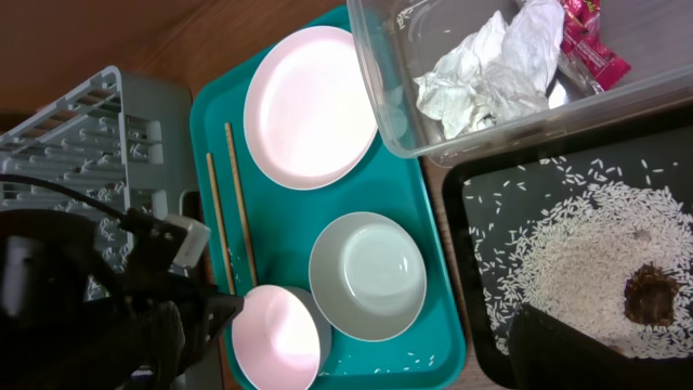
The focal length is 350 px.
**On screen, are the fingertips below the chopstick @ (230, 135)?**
yes

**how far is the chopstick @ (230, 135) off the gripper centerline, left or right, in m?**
0.156 m to the left

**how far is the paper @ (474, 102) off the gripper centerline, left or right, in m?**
0.113 m to the right

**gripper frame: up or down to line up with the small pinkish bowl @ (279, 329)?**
down

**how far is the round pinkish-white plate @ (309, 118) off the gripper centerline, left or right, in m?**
0.043 m to the left

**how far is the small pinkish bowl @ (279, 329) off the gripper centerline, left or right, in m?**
0.077 m to the left

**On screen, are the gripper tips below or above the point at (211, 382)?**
above

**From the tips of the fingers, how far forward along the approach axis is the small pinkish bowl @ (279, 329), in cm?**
23.8 cm

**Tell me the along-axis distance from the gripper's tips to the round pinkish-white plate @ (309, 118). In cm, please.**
34.1 cm

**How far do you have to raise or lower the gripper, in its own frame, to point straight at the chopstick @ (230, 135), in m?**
0.055 m down

